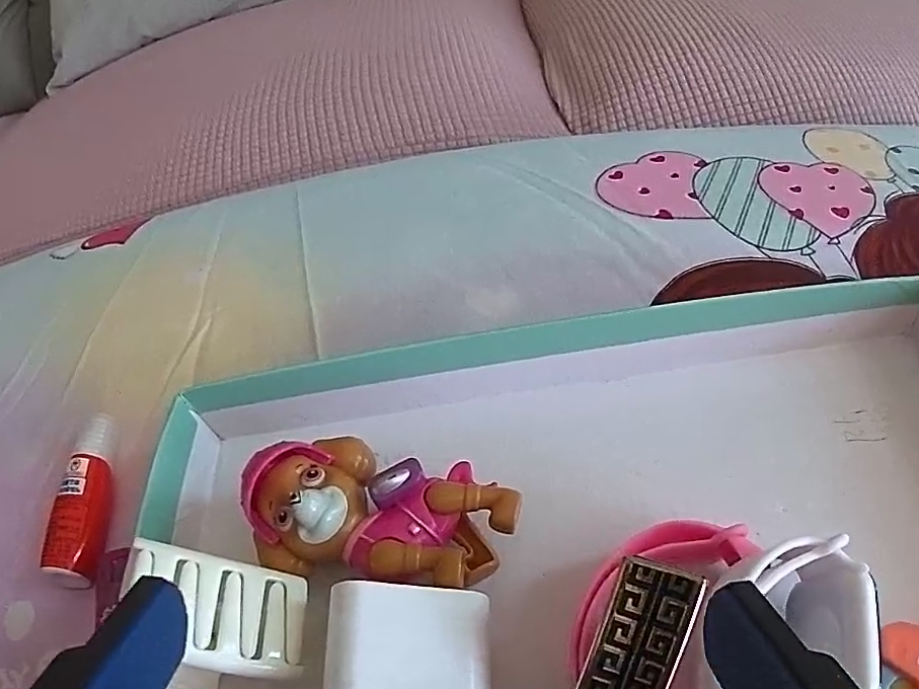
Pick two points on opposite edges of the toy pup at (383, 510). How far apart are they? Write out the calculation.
Actual span ≈ 8.0 cm
Opposite edges: (241, 497), (515, 522)
Apparent span = √((515 - 241)² + (522 - 497)²) = 275 px
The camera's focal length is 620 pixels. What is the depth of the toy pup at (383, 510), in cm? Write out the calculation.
Depth = focal length × actual span / apparent span = 620 × 8.0 / 275 = 18.0 cm
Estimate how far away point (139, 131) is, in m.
0.473
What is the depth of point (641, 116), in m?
0.375
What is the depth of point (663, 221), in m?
0.261
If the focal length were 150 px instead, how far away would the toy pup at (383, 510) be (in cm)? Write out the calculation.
Depth = focal length × actual span / apparent span = 150 × 8.0 / 275 = 4.4 cm
